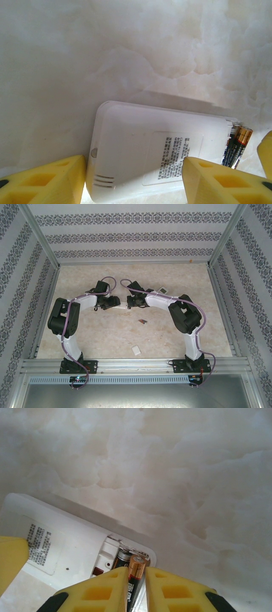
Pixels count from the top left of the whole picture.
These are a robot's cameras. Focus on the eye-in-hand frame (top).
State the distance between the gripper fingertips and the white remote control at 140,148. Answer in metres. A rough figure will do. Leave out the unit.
0.01
